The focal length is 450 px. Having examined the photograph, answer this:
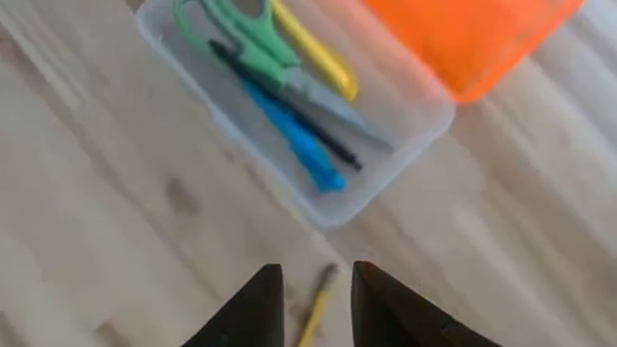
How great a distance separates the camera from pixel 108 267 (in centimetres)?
32.3

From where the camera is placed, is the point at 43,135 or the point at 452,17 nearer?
the point at 43,135

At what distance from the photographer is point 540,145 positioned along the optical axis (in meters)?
0.37

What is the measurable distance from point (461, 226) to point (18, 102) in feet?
1.18

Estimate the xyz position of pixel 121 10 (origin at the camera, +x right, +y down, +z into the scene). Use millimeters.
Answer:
(-151, -131, 358)

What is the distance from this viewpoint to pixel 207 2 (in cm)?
33.7

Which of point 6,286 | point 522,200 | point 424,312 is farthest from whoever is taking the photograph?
point 522,200

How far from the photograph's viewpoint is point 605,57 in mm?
390

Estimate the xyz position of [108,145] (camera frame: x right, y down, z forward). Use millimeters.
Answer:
(-155, -22, 339)

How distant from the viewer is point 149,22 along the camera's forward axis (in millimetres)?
325

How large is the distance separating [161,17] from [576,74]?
33.1 centimetres

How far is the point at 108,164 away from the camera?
0.34 m

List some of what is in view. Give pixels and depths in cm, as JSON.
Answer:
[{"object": "yellow pen", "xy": [318, 53], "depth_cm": 35.0}, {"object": "blue pen", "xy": [284, 125], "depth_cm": 33.9}]

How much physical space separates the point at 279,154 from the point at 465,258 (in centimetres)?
16.3

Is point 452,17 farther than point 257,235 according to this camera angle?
Yes

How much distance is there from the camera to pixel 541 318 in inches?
13.74

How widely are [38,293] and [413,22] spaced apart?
0.36 m

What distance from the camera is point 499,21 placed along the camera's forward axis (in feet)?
1.24
